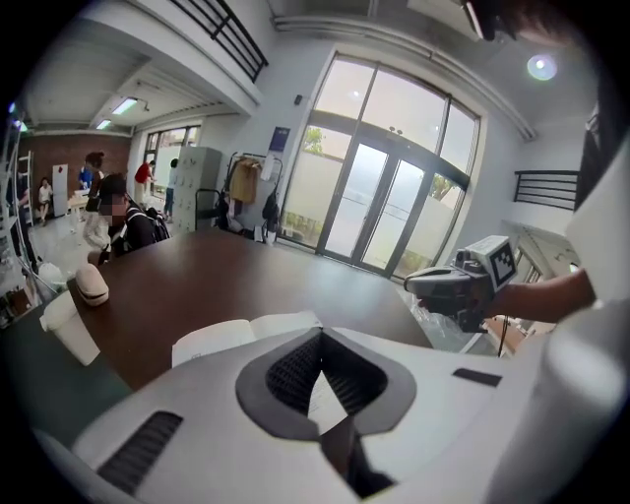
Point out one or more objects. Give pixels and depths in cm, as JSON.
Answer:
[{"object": "book", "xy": [241, 336], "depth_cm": 26.9}]

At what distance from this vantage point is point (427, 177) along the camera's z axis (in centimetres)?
236.9

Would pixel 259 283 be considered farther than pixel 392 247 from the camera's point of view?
No

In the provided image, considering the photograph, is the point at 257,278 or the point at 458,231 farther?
the point at 458,231

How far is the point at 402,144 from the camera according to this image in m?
2.23

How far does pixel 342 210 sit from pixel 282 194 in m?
1.19

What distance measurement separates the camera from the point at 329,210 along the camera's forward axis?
2850mm

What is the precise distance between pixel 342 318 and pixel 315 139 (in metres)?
3.15

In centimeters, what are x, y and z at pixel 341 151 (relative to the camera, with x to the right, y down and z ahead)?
(40.7, -195.3, 248.2)

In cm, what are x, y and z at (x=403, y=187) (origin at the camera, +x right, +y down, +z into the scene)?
(161.9, -129.2, 253.4)

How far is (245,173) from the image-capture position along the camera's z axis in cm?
227.5

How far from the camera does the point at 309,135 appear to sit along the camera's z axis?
243.9cm

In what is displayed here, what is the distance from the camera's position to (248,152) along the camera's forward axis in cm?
239.4

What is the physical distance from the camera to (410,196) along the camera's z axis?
2.56m

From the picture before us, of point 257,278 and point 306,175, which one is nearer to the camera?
point 257,278

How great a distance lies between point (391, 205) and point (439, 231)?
4.139ft

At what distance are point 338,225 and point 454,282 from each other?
2831 mm

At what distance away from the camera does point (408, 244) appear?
112.40 inches
